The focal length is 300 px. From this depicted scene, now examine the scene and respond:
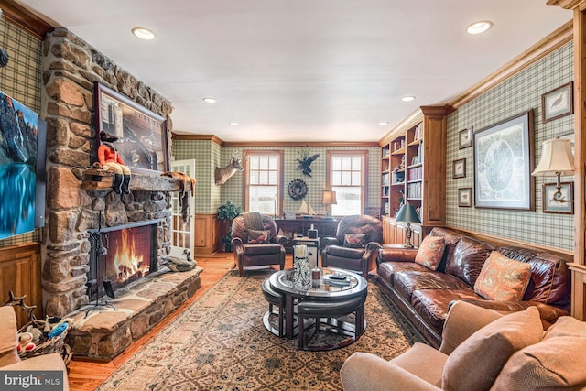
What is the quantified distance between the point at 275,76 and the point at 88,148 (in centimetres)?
193

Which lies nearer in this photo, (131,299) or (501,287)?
(501,287)

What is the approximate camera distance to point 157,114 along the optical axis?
12.1ft

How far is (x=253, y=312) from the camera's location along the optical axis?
3340 mm

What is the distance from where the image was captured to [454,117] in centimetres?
408

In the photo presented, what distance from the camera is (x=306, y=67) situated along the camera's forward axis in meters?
2.95

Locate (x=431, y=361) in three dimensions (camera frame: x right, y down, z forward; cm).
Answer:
(76, 90, 162)

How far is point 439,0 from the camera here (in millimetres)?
1929

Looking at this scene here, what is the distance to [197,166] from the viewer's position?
643cm

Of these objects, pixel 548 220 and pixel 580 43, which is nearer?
pixel 580 43

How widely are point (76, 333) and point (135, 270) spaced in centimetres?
115

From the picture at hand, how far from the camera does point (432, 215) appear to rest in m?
4.26

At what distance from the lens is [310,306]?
2.54m

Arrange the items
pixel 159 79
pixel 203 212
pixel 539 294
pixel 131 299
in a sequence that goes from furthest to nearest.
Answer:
pixel 203 212, pixel 159 79, pixel 131 299, pixel 539 294

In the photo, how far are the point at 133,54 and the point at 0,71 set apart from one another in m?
0.99

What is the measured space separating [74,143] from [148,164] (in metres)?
1.00

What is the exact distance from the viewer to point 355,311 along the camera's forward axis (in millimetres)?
2711

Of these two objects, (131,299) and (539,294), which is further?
(131,299)

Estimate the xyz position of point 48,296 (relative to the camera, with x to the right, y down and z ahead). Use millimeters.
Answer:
(-1945, 803, 2363)

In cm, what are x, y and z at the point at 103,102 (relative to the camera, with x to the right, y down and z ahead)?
(-177, -87, 278)

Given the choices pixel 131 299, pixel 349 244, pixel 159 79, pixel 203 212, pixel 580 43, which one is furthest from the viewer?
pixel 203 212

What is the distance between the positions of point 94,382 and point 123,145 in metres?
2.10

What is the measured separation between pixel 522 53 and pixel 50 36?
402 centimetres
